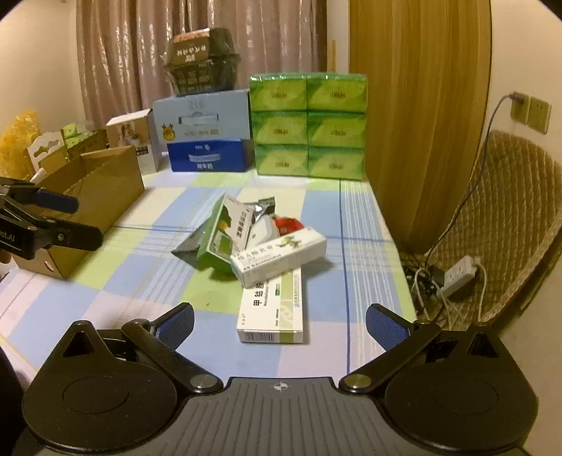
<question>In this wrist-camera shot, is the long white box at (272, 309) to the right or the left of the power strip?</question>
<answer>left</answer>
<question>is the dark container at (202, 63) left or right of the power strip in this picture?</question>
<answer>left</answer>
<question>Imagine sliding the open cardboard box at (91, 196) to where the power strip at (457, 277) is: how far left/right, up/down and forward/back does it go, by the camera's axes? I need it in cm.</question>
<answer>right: 89.0 centimetres; down: 19.3 centimetres; forward: 21.9 centimetres</answer>
<question>The dark foil pouch doesn't move. Which way, right or left, does the open cardboard box at (91, 196) need to travel in the image to reach it?</question>
<answer>right</answer>
<question>To land on the long white box at (272, 309), should the green medicine box at (225, 239) move up or down on screen?</question>
<answer>down</answer>
<question>Destination is the power strip. Moving the green medicine box at (225, 239) there: closer to the camera or farther from the camera?</question>
<answer>farther</answer>
